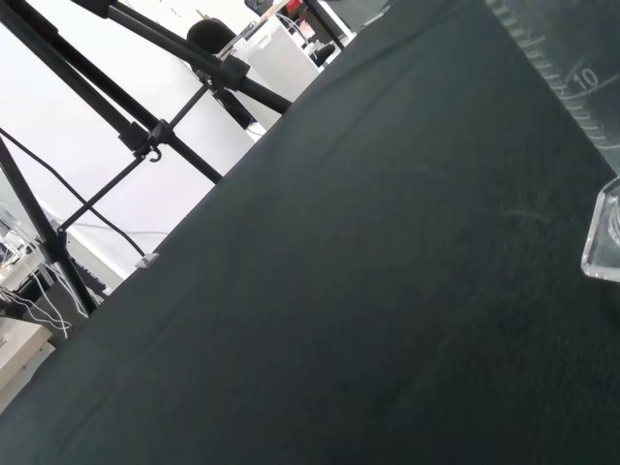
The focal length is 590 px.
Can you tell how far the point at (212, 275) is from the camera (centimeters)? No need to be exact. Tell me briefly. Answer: The distance between the lens and the point at (212, 275) is 40 cm.
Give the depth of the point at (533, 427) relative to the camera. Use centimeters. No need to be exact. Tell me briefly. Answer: The point at (533, 427) appears at a camera distance of 13 cm.
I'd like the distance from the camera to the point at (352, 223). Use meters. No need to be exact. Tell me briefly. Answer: In camera coordinates, the point at (352, 223) has a depth of 0.30 m.
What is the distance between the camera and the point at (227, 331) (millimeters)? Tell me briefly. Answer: The camera sees the point at (227, 331) at a depth of 307 mm.
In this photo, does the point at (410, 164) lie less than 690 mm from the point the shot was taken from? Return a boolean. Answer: true
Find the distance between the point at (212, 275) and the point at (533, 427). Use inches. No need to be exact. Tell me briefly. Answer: distance from the point at (212, 275) to the point at (533, 427) is roughly 12 in
